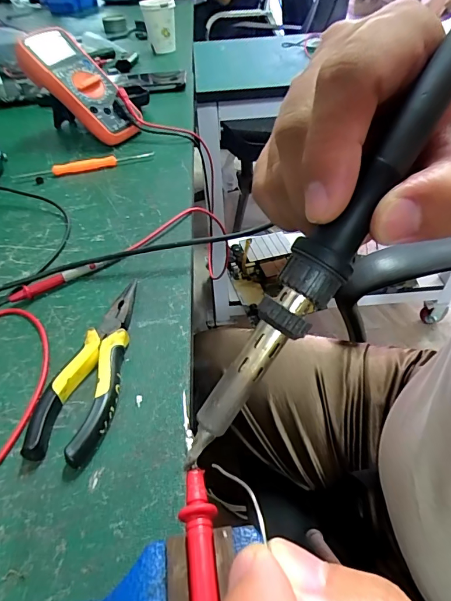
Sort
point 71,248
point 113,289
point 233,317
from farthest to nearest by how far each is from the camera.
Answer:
point 233,317, point 71,248, point 113,289

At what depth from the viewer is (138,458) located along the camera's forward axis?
245 millimetres

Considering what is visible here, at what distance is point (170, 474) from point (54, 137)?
21.01 inches

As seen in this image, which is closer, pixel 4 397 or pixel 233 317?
pixel 4 397

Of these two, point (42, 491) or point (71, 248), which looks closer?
point (42, 491)

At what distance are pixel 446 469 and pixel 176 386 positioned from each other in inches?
7.59

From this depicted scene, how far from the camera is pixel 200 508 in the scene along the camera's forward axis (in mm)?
134

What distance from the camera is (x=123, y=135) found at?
0.550m

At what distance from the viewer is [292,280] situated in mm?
135

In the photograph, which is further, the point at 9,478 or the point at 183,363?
the point at 183,363

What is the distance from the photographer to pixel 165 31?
85.2cm

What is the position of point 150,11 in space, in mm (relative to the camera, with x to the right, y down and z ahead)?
(-155, -599, 829)

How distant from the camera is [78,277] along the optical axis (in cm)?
36.4

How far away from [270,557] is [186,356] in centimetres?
21.4

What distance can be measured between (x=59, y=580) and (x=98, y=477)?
52mm

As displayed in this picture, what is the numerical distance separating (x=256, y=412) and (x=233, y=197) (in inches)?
49.02

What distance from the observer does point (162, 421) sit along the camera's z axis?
26.0 cm

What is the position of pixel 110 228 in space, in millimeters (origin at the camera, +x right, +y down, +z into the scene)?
(-120, -75, 418)

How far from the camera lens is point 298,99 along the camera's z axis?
14.2 cm

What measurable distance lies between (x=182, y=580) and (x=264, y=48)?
3.285 feet

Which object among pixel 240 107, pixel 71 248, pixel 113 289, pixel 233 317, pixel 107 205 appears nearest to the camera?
pixel 113 289

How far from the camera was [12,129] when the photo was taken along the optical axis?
0.624 m

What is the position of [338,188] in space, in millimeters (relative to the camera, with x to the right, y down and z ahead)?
(35, -35, 125)
